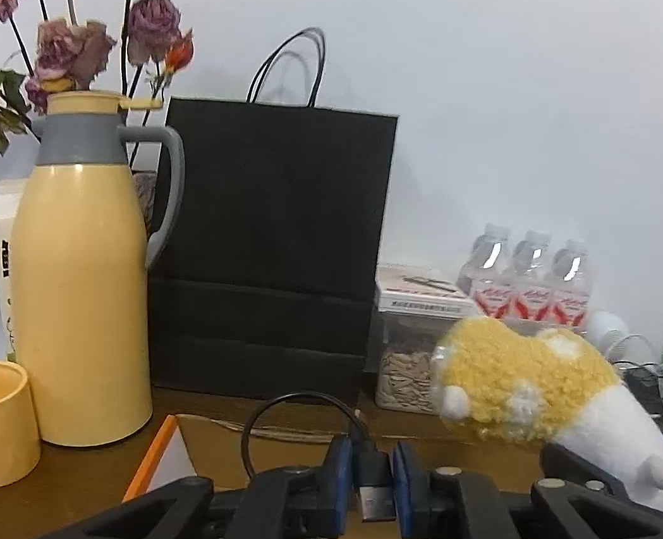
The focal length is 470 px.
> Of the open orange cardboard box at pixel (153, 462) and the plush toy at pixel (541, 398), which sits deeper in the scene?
the open orange cardboard box
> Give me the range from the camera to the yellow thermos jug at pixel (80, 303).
35.5 cm
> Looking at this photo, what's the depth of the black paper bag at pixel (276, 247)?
50.0 cm
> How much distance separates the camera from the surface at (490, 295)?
58.3 cm
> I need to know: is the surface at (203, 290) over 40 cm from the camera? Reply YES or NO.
YES
